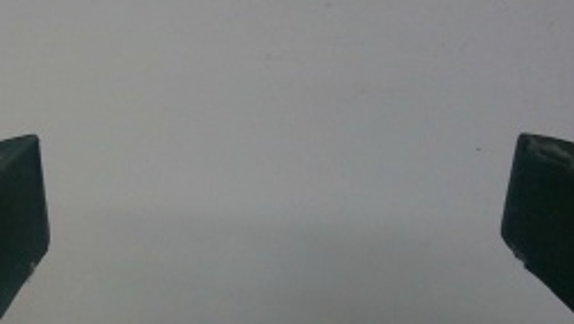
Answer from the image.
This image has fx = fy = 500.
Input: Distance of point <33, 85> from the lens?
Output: about 9.9 inches
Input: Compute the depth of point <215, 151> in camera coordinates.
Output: about 8.6 inches
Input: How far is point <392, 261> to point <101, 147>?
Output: about 5.3 inches
